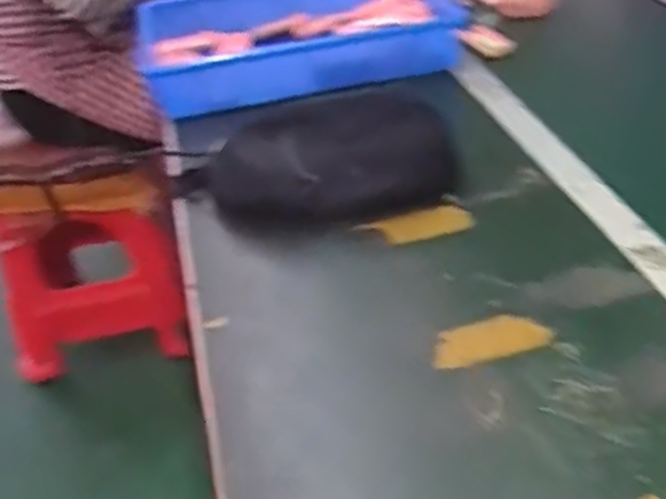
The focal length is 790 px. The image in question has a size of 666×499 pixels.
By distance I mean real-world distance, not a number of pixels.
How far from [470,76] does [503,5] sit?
0.331 m

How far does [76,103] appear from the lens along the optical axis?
1502 mm

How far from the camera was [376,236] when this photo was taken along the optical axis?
78.4cm

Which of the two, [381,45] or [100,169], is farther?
[100,169]

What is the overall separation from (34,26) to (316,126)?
775 millimetres

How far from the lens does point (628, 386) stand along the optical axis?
594 millimetres

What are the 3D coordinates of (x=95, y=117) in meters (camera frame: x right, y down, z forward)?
(-0.461, -0.257, 1.558)

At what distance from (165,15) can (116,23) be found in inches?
9.84

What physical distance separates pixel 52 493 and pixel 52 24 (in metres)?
0.823

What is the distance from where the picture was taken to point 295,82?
3.675 ft

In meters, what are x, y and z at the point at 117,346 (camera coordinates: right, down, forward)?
(-0.458, 0.206, 1.705)

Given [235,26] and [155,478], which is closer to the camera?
[235,26]

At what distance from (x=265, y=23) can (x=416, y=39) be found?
322 millimetres

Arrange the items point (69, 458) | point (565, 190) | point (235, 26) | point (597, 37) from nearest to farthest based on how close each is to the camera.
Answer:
point (565, 190) < point (235, 26) < point (69, 458) < point (597, 37)

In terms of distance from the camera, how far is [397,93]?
974 mm

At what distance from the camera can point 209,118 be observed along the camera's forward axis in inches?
42.36

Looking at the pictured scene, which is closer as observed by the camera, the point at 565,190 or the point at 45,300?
the point at 565,190

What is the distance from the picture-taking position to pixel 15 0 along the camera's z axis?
138.6 centimetres

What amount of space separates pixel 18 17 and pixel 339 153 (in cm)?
85.5

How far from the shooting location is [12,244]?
156.1cm

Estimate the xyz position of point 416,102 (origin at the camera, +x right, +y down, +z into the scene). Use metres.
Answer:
(0.102, -0.180, 0.962)

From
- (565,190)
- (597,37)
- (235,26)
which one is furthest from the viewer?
(597,37)

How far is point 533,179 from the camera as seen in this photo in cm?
87.8
